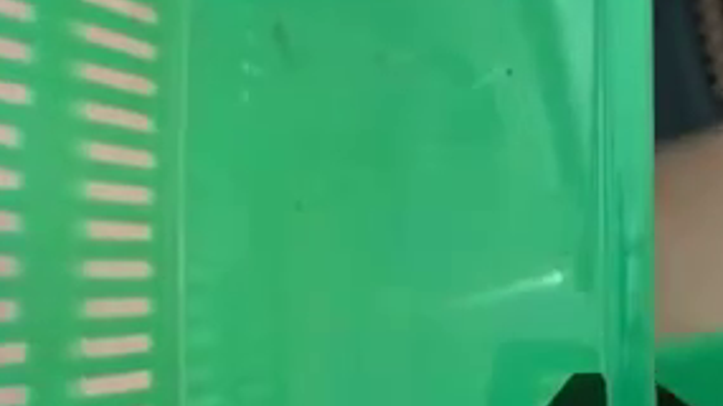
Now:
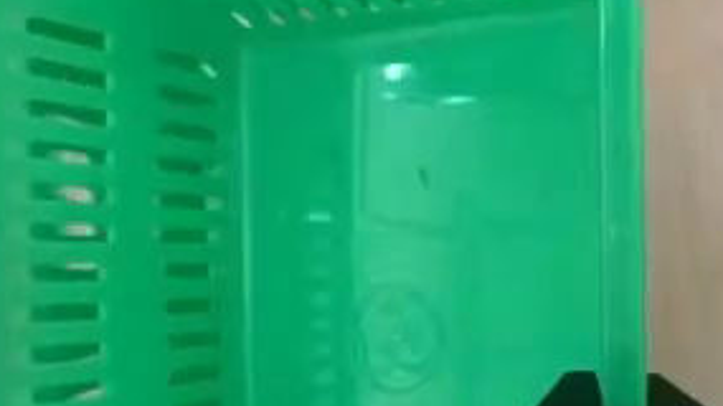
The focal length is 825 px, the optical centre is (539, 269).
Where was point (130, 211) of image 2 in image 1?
out of view
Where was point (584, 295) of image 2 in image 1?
out of view
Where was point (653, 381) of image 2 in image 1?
on the gripper
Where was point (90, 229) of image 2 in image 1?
out of view
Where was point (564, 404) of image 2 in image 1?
on the gripper
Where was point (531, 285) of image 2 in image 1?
out of view
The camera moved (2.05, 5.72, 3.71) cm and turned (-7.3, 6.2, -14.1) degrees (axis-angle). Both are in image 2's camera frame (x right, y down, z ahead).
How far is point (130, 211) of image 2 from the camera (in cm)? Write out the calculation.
Match in image 1: out of view, so can't triangulate
Estimated depth ≈ 16.2 cm
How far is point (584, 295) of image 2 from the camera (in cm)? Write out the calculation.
Match in image 1: out of view, so can't triangulate
Estimated depth ≈ 16.3 cm
